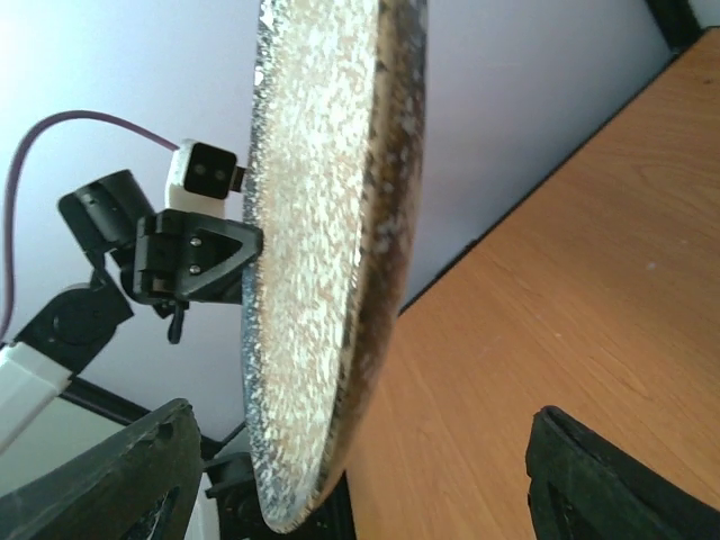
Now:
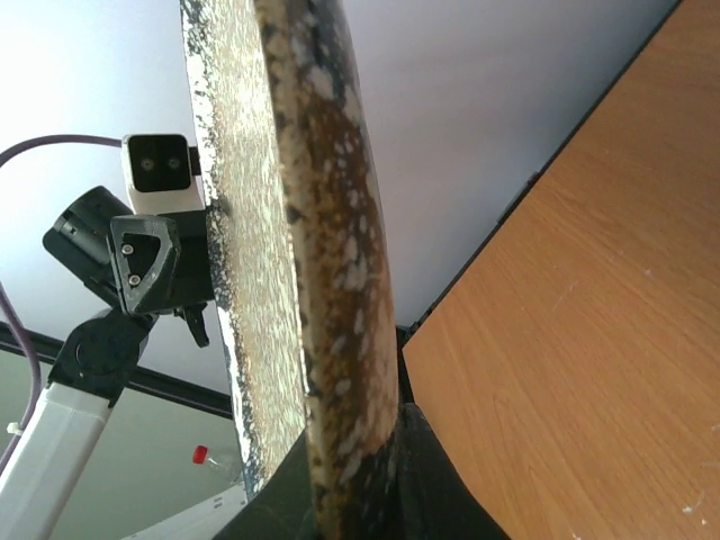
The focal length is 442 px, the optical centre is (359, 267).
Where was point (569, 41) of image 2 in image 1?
[515, 138]
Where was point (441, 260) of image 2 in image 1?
hidden
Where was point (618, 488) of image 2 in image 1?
[519, 510]
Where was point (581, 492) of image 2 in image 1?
[488, 514]
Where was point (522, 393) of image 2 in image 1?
[444, 427]
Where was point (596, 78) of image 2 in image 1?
[531, 172]
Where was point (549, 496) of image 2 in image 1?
[460, 518]
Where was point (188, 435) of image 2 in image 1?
[85, 445]
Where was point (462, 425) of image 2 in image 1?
[385, 454]
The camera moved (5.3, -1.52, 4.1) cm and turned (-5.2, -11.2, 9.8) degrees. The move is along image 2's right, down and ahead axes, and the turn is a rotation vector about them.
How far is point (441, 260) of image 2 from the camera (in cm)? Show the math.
In image 1: hidden, so can't triangulate
Depth ≈ 69.8 cm
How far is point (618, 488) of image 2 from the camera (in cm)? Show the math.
In image 1: (519, 510)
Lens distortion: small
With the camera's turn undone = (519, 510) rotated by (5.2, 11.2, -9.8) degrees = (655, 443)
Disparity in y = 443 - 488 = -45 px
Pixels from centre = 443 - 267 = 176 px
Depth = (focal length · move down - pixels from centre · move ahead) / disparity = (442 · (-1.52) - 176 · 4.1) / (-45) = (-671.84 - 721.6) / (-45) = -1393.44 / (-45) = 31.0 cm
